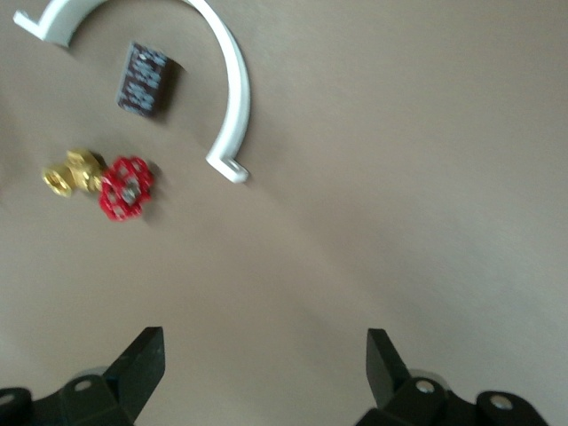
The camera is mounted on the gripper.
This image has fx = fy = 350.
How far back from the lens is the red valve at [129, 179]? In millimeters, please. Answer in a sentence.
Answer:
The red valve at [129, 179] lies at roughly 258 millimeters from the camera.
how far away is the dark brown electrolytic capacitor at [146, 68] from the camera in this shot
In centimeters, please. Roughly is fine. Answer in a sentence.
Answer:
In this image, the depth of the dark brown electrolytic capacitor at [146, 68] is roughly 24 centimeters.
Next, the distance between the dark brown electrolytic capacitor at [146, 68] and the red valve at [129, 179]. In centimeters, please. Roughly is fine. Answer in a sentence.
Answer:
Going straight from the dark brown electrolytic capacitor at [146, 68] to the red valve at [129, 179] covers 8 centimeters.
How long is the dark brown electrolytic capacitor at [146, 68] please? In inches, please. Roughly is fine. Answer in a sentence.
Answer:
In the real world, the longest dimension of the dark brown electrolytic capacitor at [146, 68] is about 2 inches.
